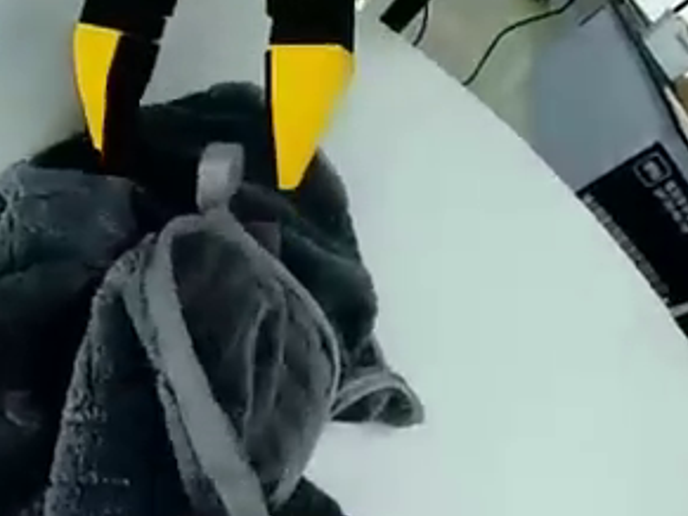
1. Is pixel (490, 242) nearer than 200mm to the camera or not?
no
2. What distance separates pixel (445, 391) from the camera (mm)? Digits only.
326
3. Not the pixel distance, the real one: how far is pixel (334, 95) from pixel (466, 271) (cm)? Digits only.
26.7
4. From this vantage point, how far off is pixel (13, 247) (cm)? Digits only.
16.7
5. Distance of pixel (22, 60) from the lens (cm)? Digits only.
24.7
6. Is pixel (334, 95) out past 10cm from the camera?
yes
